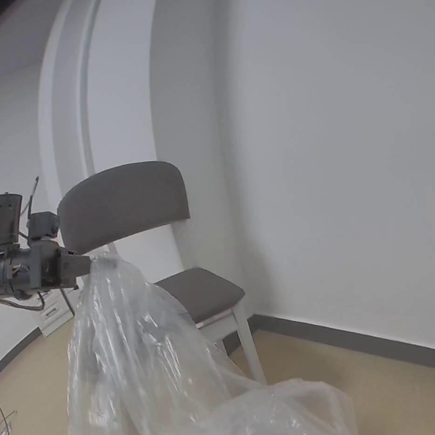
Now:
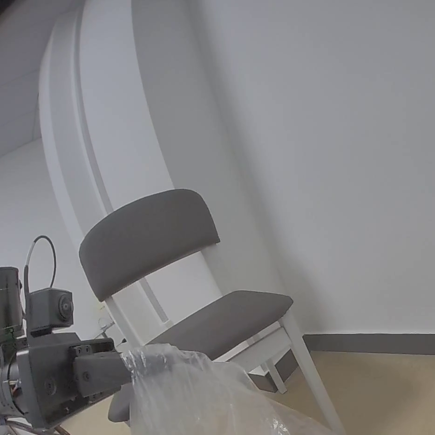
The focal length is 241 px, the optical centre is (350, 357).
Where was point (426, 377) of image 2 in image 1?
[354, 372]
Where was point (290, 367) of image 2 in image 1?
[234, 345]
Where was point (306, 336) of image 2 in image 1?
[254, 318]
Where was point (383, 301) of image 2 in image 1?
[328, 298]
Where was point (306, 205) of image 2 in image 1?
[276, 198]
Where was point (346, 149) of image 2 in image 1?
[322, 158]
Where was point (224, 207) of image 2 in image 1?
[200, 183]
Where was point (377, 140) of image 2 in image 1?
[352, 157]
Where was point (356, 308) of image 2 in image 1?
[304, 300]
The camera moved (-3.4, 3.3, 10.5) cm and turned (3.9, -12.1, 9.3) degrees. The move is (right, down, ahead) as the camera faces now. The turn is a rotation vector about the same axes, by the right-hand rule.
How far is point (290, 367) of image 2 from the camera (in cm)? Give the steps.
In image 1: (234, 345)
Lens distortion: too large to triangulate
Depth ≈ 100.6 cm
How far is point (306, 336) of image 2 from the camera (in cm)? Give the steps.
In image 1: (254, 318)
Lens distortion: too large to triangulate
Depth ≈ 107.8 cm
